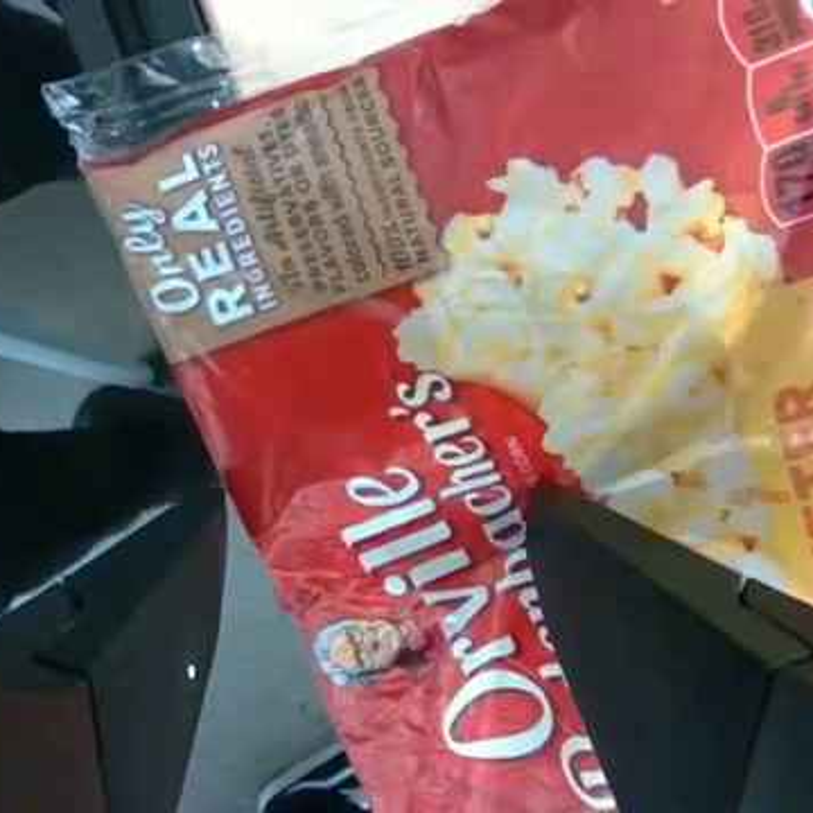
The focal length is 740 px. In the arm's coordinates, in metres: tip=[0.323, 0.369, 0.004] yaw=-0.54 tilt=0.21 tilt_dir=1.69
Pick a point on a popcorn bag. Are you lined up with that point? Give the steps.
Popcorn bag: pixel (577, 339)
Going straight down, the gripper lands at: (393, 525)
Error right in the image ≈ 0.025 m
Error up in the image ≈ 0.028 m
Image right, in the arm's axes = (cos(yaw), sin(yaw)) = (cos(-0.54), sin(-0.54)) = (0.858, -0.514)
Image up, in the arm's axes = (-sin(yaw), cos(yaw)) = (0.514, 0.858)
Move = error right × image right + error up × image up = 0.025 × (0.858, -0.514) + 0.028 × (0.514, 0.858) = (0.036, 0.011) m
Goal = tip + move = (0.323, 0.369) + (0.036, 0.011) = (0.359, 0.380) m
Length of the move = √(0.036² + 0.011²) = 0.038 m
Lined up (within 0.02 m)? 0.038 ≥ 0.02, so no
